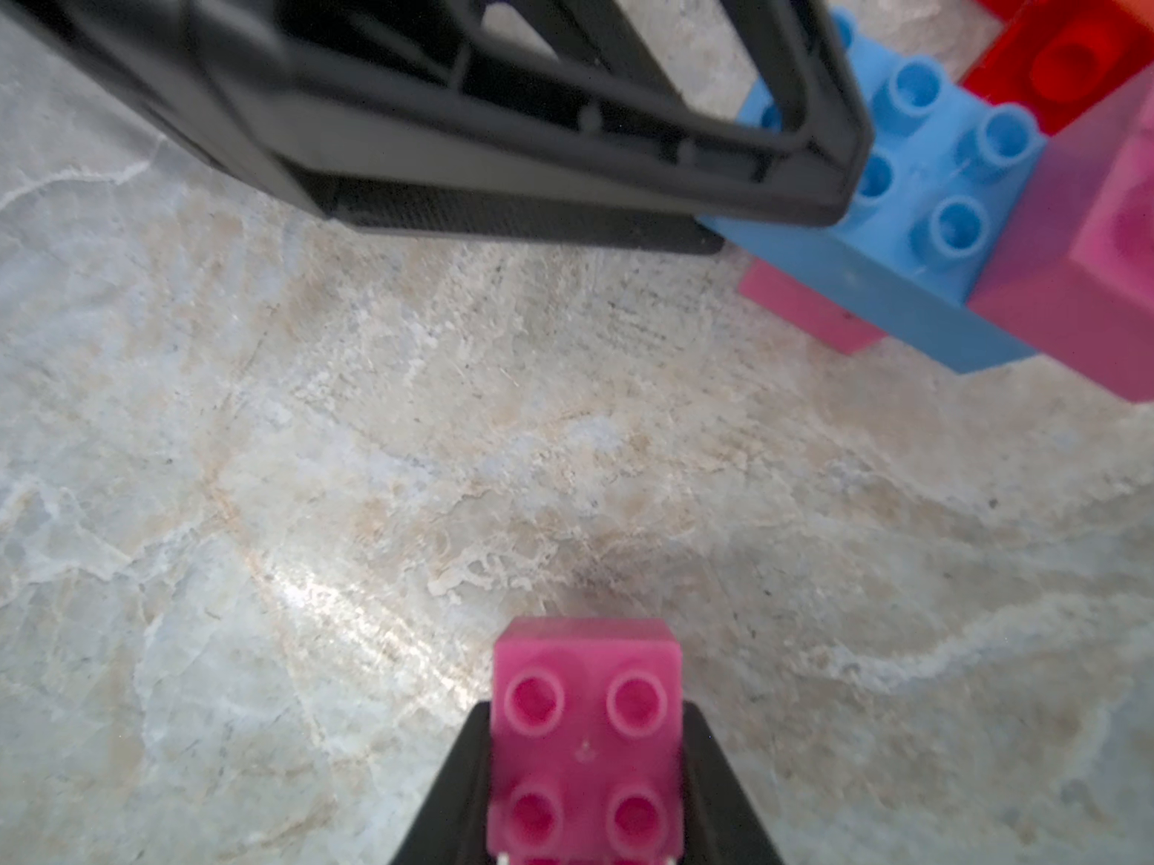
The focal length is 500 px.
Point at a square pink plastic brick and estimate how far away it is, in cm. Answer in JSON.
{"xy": [587, 678], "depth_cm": 8.6}
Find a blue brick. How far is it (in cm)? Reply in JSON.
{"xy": [893, 264], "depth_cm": 8.3}
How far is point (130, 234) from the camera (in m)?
0.13
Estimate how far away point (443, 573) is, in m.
0.12
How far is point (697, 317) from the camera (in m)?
0.12
